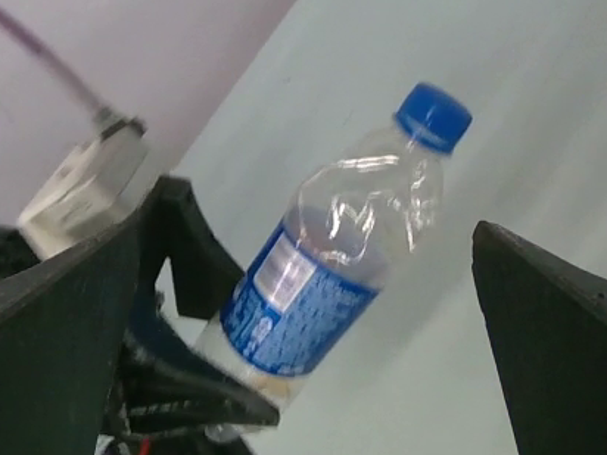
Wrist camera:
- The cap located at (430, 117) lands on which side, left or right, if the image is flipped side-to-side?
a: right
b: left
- b
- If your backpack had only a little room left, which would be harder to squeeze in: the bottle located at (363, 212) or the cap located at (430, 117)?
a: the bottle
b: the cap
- a
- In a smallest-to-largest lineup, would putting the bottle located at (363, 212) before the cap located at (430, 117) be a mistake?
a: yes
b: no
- a
